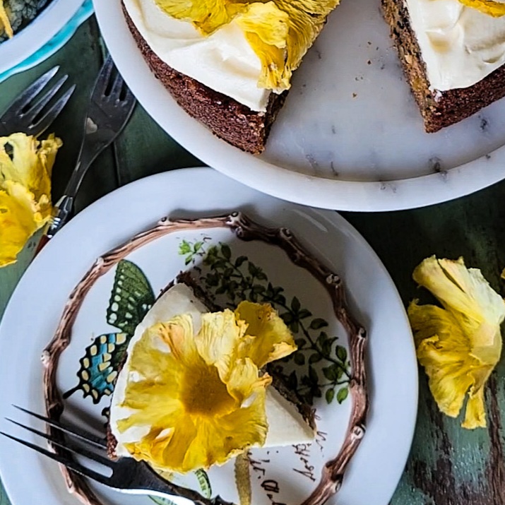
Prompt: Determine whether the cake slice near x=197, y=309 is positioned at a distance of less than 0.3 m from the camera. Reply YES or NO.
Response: NO

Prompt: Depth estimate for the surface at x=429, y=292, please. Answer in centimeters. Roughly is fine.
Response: approx. 65 cm

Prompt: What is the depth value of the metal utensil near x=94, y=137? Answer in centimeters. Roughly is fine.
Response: approx. 66 cm

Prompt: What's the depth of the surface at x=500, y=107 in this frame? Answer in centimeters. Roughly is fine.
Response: approx. 62 cm

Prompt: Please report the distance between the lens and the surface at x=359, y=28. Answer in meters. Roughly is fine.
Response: approx. 0.64 m

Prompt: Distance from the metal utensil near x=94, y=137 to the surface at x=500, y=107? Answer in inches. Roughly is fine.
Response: approx. 8 in

